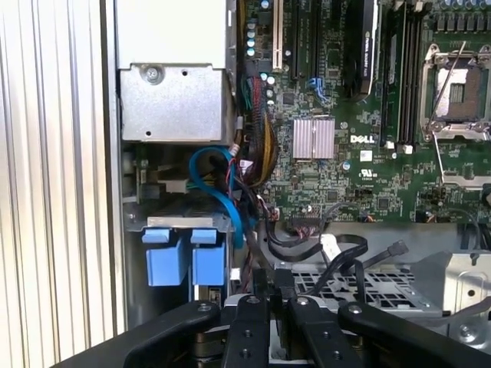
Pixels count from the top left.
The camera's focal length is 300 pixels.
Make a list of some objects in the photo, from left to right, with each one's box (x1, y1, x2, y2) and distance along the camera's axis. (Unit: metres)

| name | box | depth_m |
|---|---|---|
| black cable | [234, 176, 259, 219] | 0.258 |
| green motherboard | [245, 0, 491, 223] | 0.327 |
| black cable | [260, 201, 309, 248] | 0.344 |
| black cable | [267, 239, 322, 263] | 0.349 |
| silver heatsink | [293, 118, 335, 159] | 0.322 |
| black cable | [304, 235, 368, 295] | 0.337 |
| black cable | [318, 202, 368, 242] | 0.334 |
| black cable | [354, 259, 367, 303] | 0.280 |
| black cable | [363, 240, 409, 269] | 0.331 |
| black cable | [407, 296, 491, 327] | 0.234 |
| black cable | [460, 224, 470, 250] | 0.351 |

